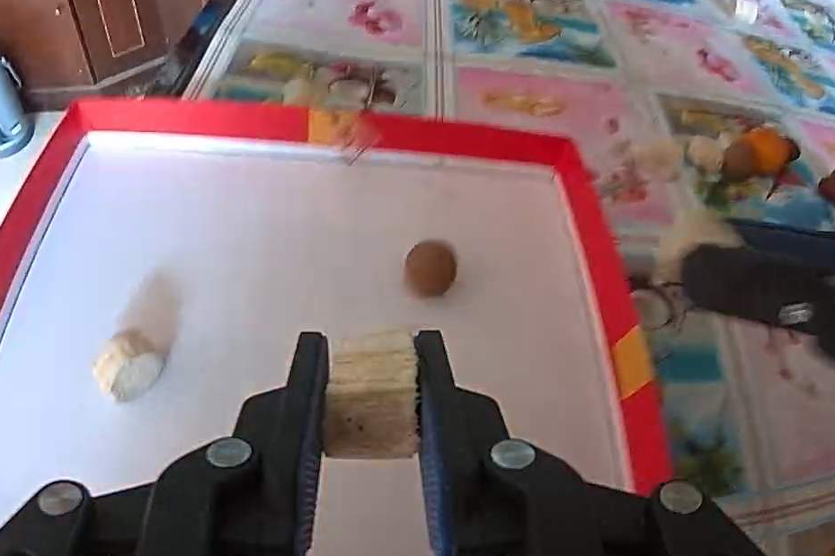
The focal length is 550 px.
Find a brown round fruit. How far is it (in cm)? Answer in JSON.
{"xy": [433, 258], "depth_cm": 21.4}
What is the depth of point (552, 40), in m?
0.383
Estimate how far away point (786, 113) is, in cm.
34.5
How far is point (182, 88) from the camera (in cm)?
31.8
